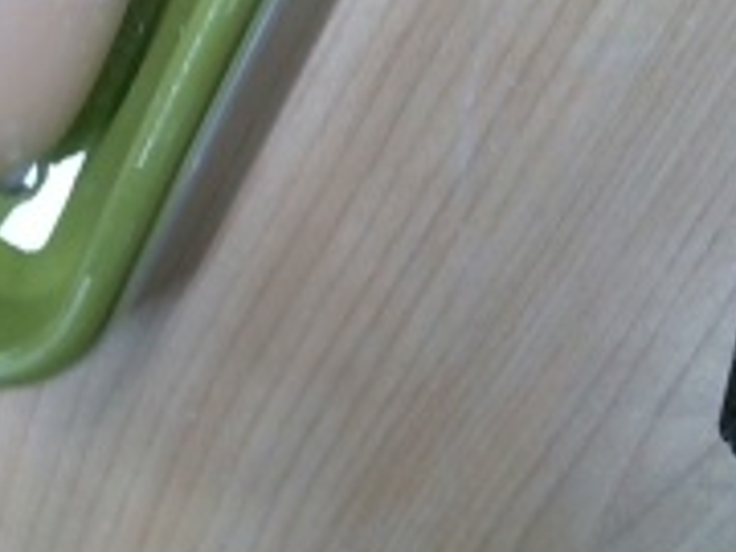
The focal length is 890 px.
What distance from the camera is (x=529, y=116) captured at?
0.520 ft

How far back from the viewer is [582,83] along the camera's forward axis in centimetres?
15.8

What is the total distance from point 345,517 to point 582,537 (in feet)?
0.14

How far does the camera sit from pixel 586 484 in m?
0.17

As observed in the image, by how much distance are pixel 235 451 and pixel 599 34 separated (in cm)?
9.9

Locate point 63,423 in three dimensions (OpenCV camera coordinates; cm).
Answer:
(-6.0, 2.9, 16.9)

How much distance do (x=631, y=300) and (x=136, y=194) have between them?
0.297 ft

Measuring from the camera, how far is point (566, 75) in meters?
0.16

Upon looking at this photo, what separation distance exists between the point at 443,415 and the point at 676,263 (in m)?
0.05

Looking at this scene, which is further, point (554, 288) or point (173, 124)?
point (554, 288)

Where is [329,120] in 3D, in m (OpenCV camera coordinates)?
(-0.007, -0.027, 0.157)

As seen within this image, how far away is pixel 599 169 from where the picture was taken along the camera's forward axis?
0.16 metres

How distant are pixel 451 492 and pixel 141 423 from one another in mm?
61

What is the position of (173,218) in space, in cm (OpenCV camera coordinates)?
(-3.6, -1.1, 16.0)

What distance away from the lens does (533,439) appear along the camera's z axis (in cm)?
17.3

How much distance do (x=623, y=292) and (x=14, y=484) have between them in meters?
0.12

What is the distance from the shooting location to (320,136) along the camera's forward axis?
0.16 metres

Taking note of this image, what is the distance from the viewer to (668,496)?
17.6 centimetres

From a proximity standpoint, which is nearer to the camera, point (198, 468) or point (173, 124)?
point (173, 124)

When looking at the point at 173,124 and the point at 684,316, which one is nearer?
the point at 173,124

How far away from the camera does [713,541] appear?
0.18 meters
